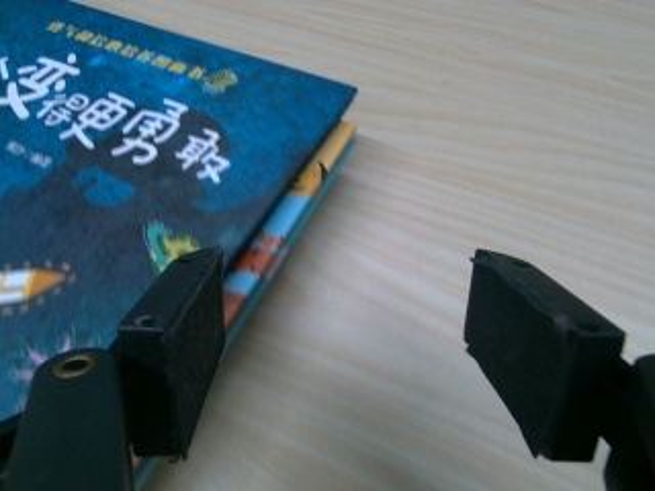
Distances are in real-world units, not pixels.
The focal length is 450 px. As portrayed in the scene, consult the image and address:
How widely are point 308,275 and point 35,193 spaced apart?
105mm

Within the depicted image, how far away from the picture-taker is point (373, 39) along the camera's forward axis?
266 mm

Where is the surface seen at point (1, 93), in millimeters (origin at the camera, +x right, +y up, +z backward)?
(-139, 65, -180)

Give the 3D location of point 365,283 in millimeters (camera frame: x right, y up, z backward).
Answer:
(15, -15, -177)

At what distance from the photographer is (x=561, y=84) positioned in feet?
0.790

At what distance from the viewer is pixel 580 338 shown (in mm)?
64

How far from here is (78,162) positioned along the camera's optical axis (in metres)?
0.162

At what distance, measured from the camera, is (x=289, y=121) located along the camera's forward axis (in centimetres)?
17.7

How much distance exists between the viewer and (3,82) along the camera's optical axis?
0.184 m

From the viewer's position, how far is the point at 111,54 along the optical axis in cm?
19.6

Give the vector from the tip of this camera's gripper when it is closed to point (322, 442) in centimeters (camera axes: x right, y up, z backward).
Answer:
(-0.4, -5.8, -3.2)

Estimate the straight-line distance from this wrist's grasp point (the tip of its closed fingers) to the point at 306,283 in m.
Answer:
0.066

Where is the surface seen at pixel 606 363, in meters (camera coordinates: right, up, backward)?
(0.040, -0.017, -0.065)

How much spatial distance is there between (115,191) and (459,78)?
0.187 m

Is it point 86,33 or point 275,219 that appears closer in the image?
point 275,219

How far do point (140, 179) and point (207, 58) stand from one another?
7.3 cm

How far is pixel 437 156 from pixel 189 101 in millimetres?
115

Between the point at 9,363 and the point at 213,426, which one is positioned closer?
the point at 9,363

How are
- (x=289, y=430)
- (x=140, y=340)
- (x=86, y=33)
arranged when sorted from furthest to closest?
(x=86, y=33)
(x=289, y=430)
(x=140, y=340)

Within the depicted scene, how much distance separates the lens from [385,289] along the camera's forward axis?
0.175 metres

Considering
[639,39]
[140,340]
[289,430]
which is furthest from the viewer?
[639,39]

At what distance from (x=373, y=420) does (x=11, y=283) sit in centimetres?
12.4

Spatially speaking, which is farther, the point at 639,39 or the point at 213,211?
the point at 639,39

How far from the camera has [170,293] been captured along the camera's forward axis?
72 millimetres

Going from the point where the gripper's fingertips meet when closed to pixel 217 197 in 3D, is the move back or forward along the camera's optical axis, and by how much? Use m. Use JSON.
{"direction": "forward", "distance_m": 0.043}

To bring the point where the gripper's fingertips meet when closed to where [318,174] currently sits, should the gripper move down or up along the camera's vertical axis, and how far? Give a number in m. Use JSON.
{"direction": "up", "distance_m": 0.033}

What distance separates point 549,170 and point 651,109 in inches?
2.82
